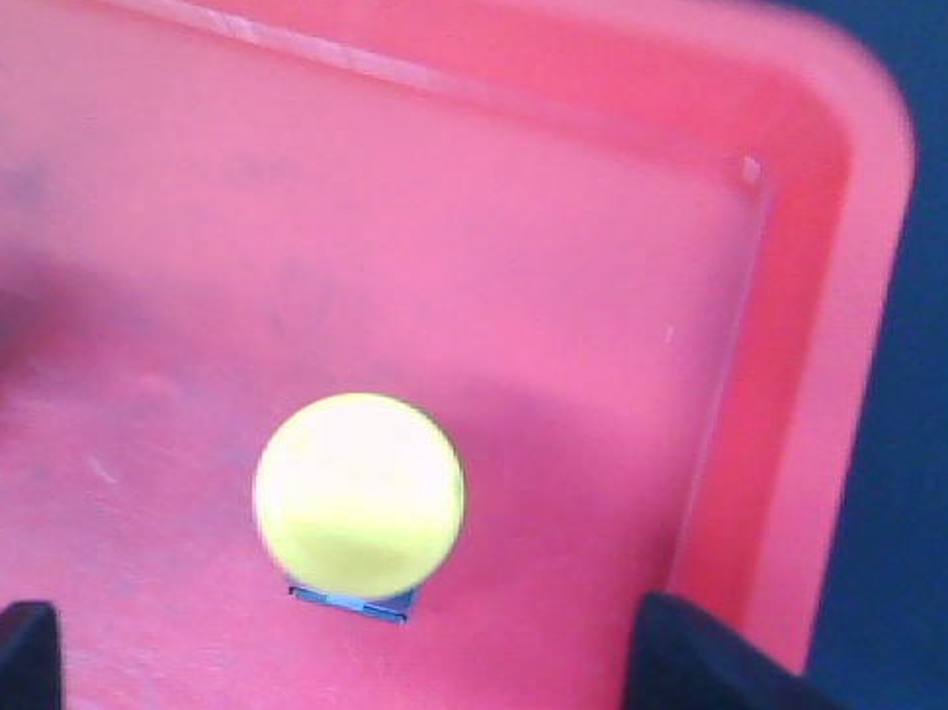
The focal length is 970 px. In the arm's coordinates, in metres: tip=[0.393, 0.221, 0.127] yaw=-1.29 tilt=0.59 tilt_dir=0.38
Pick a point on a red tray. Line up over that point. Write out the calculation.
Red tray: pixel (579, 223)
Going straight down, the gripper lands at: (366, 658)
Gap right in the image ≈ 0.059 m
Gap up in the image ≈ 0.121 m
Image right, in the arm's axes = (cos(yaw), sin(yaw)) = (cos(-1.29), sin(-1.29)) = (0.277, -0.961)
Image up, in the arm's axes = (-sin(yaw), cos(yaw)) = (0.961, 0.277)
Move = gap right × image right + gap up × image up = 0.059 × (0.277, -0.961) + 0.121 × (0.961, 0.277) = (0.133, -0.023) m
New position = tip + move = (0.393, 0.221) + (0.133, -0.023) = (0.526, 0.198) m
Distance to move = √(0.133² + (-0.023)²) = 0.135 m
Lined up before the move (within 0.02 m)? 0.135 ≥ 0.02, so no
